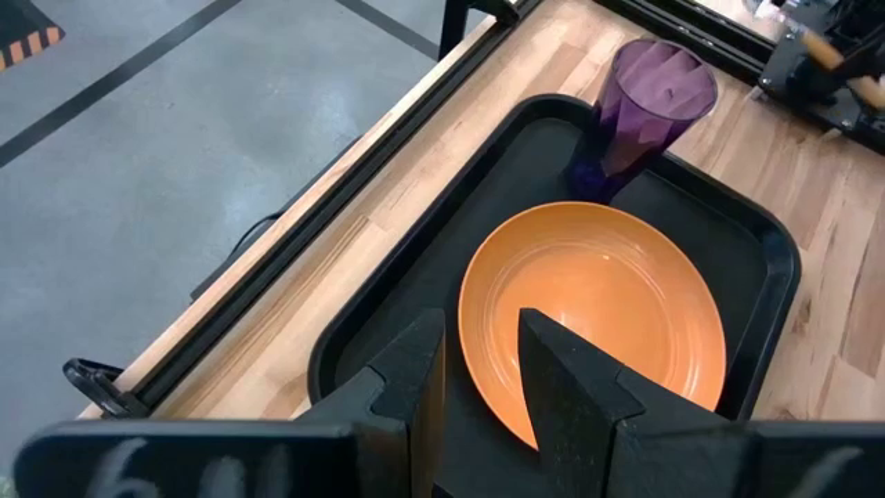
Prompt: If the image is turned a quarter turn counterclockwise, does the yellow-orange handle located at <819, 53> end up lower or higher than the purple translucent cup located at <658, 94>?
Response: Higher.

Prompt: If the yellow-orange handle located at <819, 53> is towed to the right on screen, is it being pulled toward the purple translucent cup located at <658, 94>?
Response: No.

